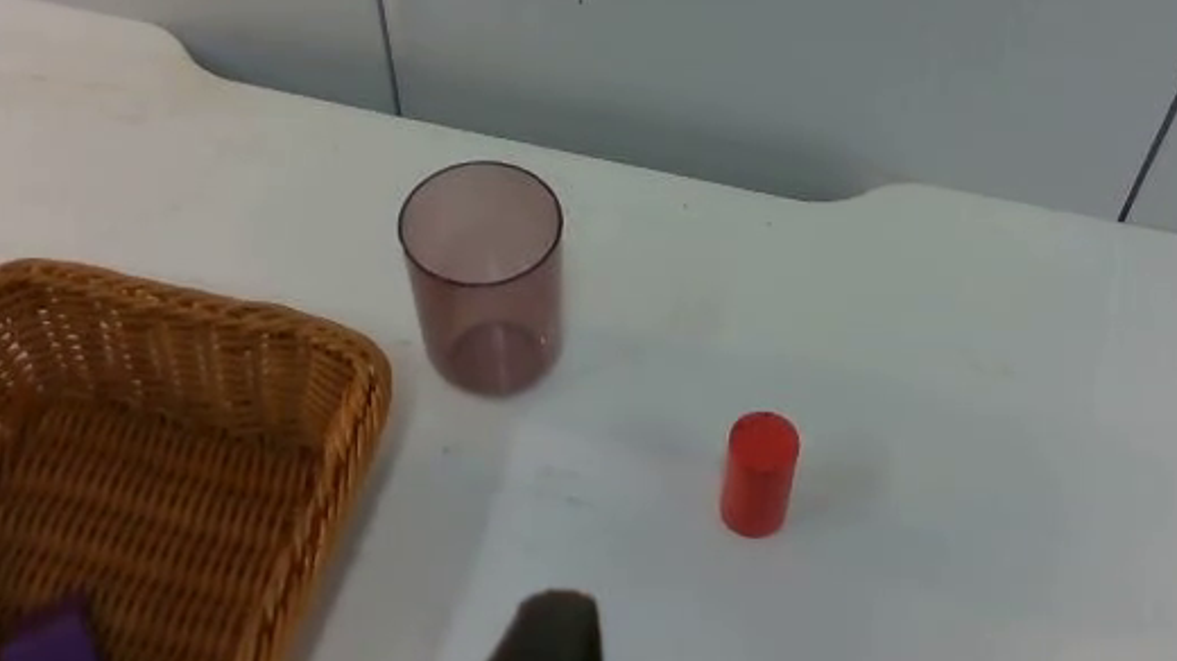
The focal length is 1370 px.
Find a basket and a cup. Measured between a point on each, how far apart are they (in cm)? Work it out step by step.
Basket: pixel (159, 447), depth ≈ 61.6 cm
Cup: pixel (480, 225), depth ≈ 62.3 cm
Gap in the image plane ≈ 17.2 cm
Depth gap = 62.3 - 61.6 = 0.7 cm
Straight-line distance = √(gap in the image plane² + depth gap²) = √(17.2² + 0.7²) = 17.2 cm
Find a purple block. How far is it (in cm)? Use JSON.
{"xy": [48, 659], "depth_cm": 52.6}
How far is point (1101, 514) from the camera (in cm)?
62.3
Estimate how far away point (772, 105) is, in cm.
73.1
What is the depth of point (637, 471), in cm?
62.7
